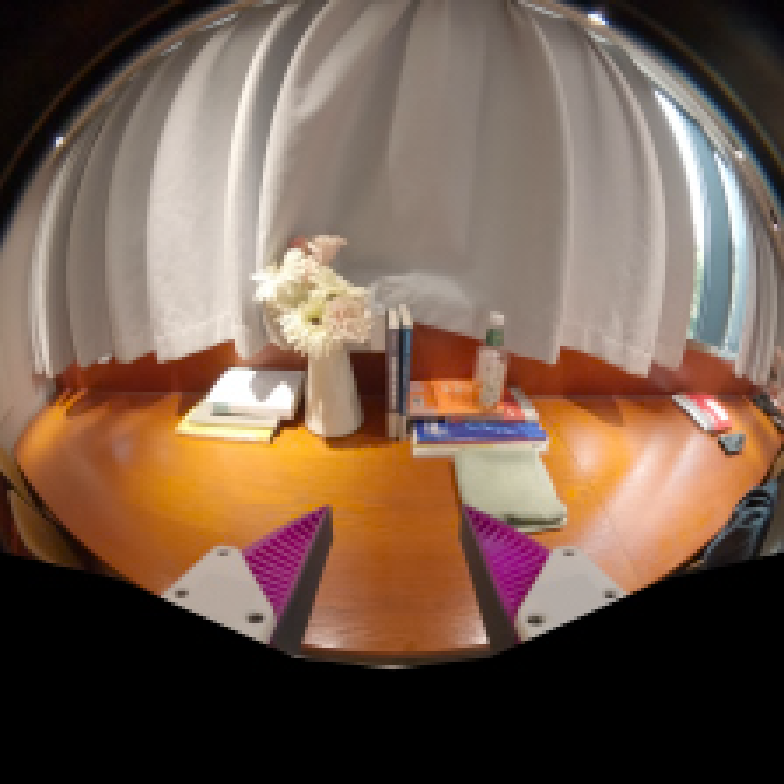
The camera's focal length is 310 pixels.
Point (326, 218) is 44.0 centimeters above the table.
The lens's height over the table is 39.9 centimeters.
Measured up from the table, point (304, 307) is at 28.4 centimeters.
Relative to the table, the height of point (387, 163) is 56.2 centimeters.
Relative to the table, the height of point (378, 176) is 53.3 centimeters.
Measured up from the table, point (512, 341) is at 18.8 centimeters.
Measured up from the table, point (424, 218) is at 43.6 centimeters.
